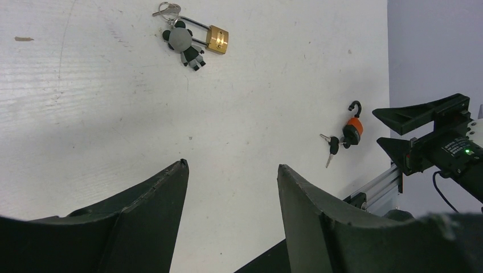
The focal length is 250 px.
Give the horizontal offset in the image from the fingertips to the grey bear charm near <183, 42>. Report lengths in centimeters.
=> 6.2 left
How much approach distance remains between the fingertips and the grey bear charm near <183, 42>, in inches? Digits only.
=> 7.2
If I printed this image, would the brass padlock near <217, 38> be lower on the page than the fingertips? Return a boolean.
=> False
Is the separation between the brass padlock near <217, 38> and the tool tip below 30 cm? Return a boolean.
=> True
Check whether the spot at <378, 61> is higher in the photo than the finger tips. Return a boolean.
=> True
